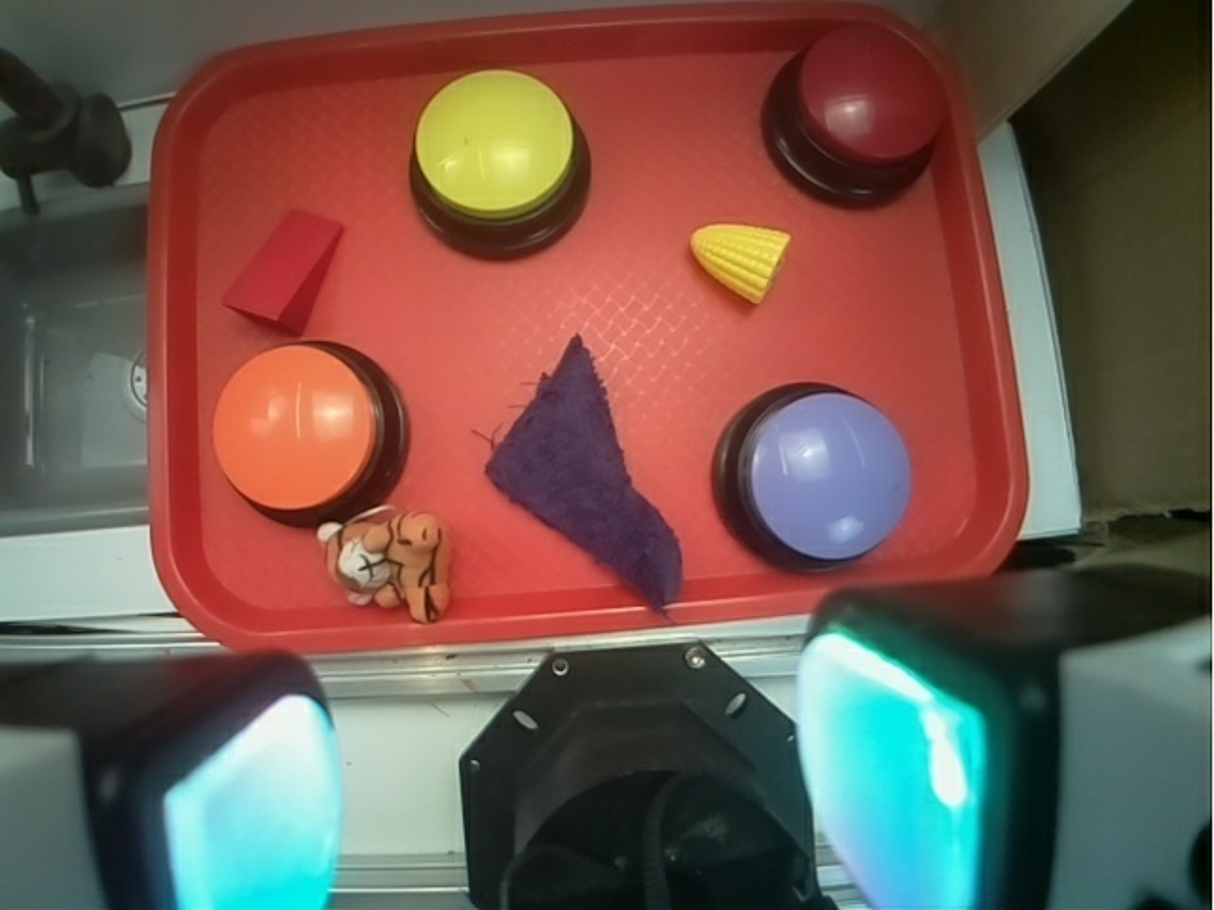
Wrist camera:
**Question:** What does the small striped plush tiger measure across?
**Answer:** around 56 mm

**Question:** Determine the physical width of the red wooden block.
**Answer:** around 37 mm

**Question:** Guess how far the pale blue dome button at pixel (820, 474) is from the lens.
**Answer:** around 272 mm

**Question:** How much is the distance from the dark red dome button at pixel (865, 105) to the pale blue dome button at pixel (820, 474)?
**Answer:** around 180 mm

